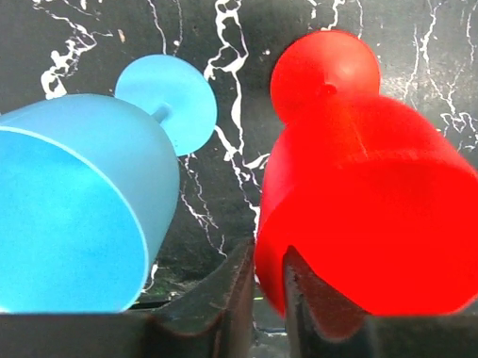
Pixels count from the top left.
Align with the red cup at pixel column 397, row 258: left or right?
Going by the photo, right.
